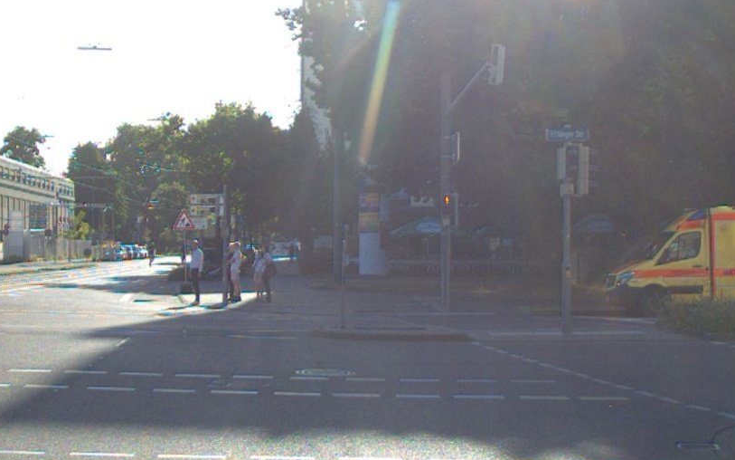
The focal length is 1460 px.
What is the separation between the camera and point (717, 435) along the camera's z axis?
1314 cm

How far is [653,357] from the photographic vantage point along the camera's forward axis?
69.2ft

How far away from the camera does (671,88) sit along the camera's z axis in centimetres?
4191

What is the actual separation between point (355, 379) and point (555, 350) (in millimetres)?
5207

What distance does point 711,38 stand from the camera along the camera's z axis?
41763 millimetres

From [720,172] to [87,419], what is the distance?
33.7m

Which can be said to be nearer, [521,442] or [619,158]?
[521,442]

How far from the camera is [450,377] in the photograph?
60.6ft

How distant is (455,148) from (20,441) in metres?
30.9

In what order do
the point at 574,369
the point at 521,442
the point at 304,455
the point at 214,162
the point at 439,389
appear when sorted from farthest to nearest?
the point at 214,162, the point at 574,369, the point at 439,389, the point at 521,442, the point at 304,455

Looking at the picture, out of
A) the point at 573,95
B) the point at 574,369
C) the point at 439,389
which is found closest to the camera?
the point at 439,389

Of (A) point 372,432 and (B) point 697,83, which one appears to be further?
(B) point 697,83

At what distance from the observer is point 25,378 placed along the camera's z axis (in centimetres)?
1700

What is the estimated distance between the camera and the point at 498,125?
146 feet

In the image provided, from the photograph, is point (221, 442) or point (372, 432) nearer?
point (221, 442)

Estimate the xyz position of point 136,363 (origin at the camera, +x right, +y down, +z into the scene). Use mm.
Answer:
(-3085, 1700, 19390)

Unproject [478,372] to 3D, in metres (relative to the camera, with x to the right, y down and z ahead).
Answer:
(1.44, 1.77, 18.99)

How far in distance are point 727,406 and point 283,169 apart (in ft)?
200

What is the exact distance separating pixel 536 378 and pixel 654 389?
1761 millimetres

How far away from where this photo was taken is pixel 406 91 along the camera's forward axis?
1814 inches

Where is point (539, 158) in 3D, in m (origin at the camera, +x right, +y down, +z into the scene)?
(5.14, -2.03, 43.80)

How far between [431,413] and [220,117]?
62.1 meters

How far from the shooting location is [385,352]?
21.9 m
